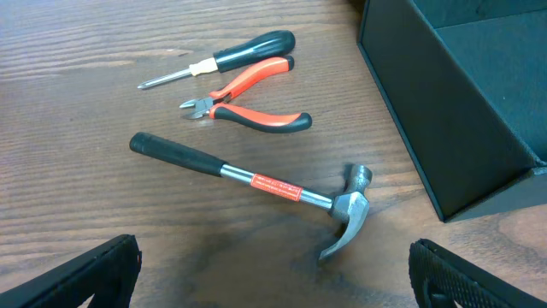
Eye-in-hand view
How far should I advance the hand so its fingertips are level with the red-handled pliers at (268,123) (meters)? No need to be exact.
0.13 m
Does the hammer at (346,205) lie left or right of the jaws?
Right
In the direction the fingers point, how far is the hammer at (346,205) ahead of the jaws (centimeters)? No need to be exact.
7 cm
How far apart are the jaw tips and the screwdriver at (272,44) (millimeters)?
205 mm
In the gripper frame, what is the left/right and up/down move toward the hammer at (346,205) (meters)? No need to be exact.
0.04 m right; 0.03 m down
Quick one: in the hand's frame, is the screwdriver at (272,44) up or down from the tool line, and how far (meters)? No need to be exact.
0.05 m up
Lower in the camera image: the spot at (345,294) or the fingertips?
The spot at (345,294)
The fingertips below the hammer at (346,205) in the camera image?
Yes
